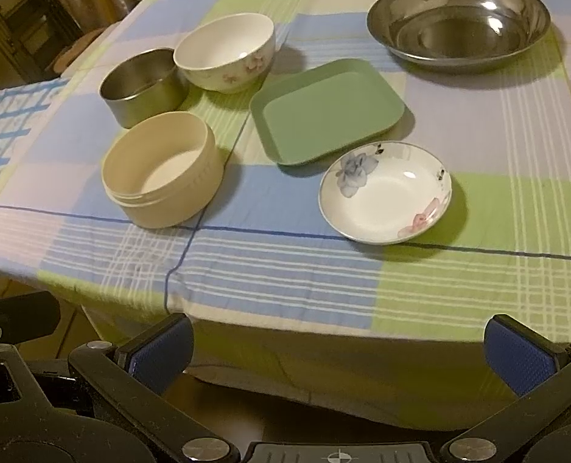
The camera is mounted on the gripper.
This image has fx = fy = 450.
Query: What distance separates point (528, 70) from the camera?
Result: 40.4 cm
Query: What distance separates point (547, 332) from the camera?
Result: 25.6 cm
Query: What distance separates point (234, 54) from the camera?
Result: 54.0 cm
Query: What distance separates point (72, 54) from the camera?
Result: 202.9 cm
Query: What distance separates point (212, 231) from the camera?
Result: 39.7 cm
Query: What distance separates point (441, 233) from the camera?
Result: 32.6 cm
